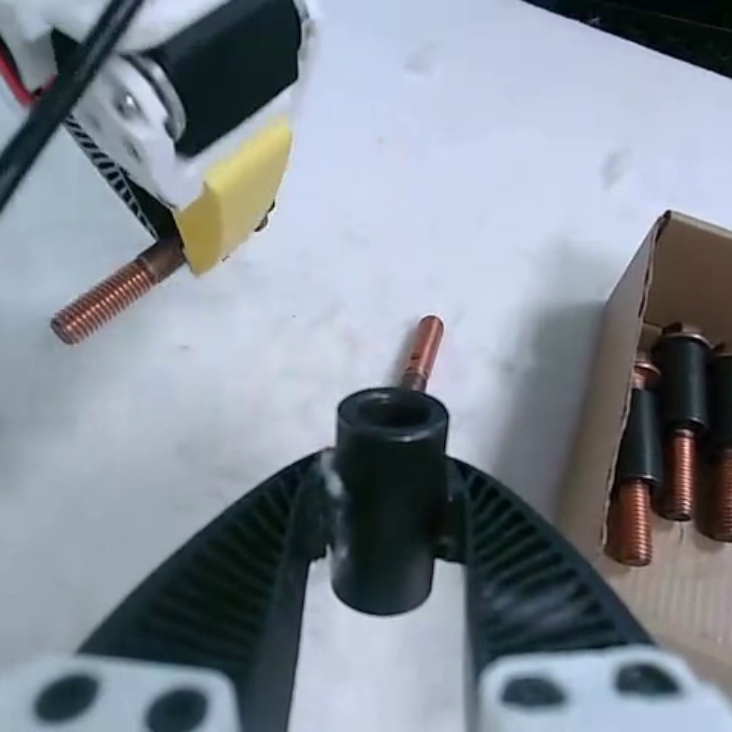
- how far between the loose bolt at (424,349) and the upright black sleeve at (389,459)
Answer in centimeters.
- 13.3 cm
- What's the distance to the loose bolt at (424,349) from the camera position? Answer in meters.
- 0.241 m
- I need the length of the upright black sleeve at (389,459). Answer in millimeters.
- 40 mm
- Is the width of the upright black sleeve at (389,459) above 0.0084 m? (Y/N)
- Y
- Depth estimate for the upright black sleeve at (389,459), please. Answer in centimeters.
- 11.0 cm
